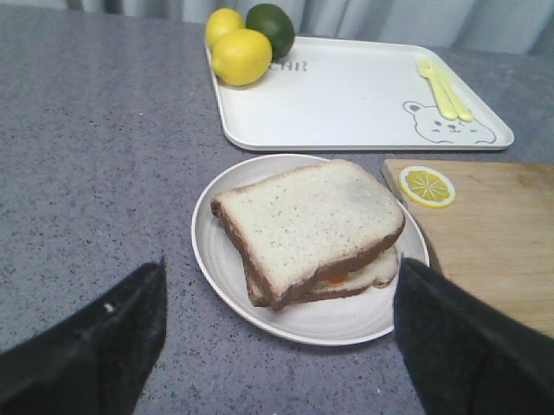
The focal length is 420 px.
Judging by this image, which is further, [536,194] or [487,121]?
[487,121]

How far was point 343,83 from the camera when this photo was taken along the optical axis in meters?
0.602

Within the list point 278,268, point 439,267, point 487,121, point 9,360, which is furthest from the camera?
point 487,121

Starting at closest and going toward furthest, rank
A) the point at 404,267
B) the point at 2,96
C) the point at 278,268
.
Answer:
1. the point at 404,267
2. the point at 278,268
3. the point at 2,96

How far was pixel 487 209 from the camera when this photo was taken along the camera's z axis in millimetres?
431

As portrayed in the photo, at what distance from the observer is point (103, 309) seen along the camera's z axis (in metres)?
0.081

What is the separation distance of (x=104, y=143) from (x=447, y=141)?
401 millimetres

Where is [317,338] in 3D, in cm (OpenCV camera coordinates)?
(2.7, 10.3, 29.3)

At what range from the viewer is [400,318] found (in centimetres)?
10.3

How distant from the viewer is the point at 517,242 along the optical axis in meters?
0.403

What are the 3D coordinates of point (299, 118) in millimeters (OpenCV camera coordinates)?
(26, -86, 518)

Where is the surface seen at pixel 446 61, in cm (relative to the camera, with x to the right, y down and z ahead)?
(28.7, -21.5, 72.7)

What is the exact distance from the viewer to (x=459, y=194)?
441 mm

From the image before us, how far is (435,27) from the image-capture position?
2.530 feet

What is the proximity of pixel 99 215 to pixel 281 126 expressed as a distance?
23.1cm

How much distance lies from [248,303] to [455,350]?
0.243 metres

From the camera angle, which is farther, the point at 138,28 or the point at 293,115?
the point at 138,28

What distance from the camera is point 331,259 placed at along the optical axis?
30.1cm

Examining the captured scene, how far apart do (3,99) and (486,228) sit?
0.504 meters

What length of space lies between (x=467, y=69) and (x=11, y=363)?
0.779 meters

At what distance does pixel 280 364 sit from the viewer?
0.289 metres

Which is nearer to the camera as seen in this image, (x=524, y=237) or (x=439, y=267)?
(x=439, y=267)

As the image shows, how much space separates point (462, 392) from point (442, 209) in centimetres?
36.4
